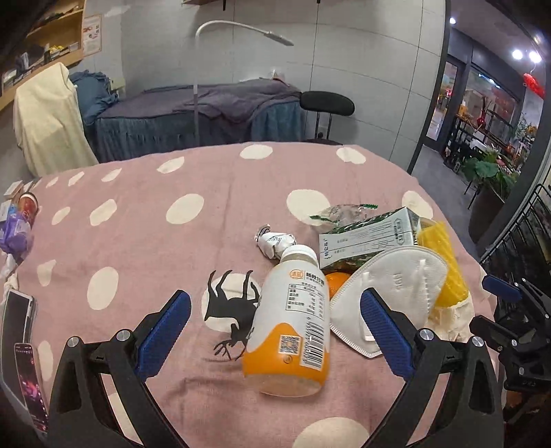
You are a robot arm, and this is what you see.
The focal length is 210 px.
Question: Please tell me the depth of the white face mask at (389, 289) as seen from the camera. (Unit: metres) Round it. Digits only.
Answer: 0.16

Question: I'd like the distance from the camera to the crumpled wrapper at (274, 241). (Unit: metres) Round it. Digits only.
Answer: 0.23

Question: how much further is the spot at pixel (392, 124) than the spot at pixel (320, 316) from the cam
(Unit: metres) Round it. Digits only.
Answer: 0.85

Question: Out of the pink dotted cloth at (138, 248) and the spot at pixel (435, 159), which one is the farther away?
Answer: spot at pixel (435, 159)

Question: So how far is the spot at pixel (255, 61) from the white face mask at (389, 289), in metres? Round it. Digits only.
Answer: 1.51

Question: Would the spot at pixel (401, 171) be more than 0.23 meters from the camera in this shot? Reply YES or NO.
Answer: YES

Question: Please report the distance between the lens and the spot at pixel (292, 305). (Unit: metres) Round it. Digits only.
Answer: 0.14

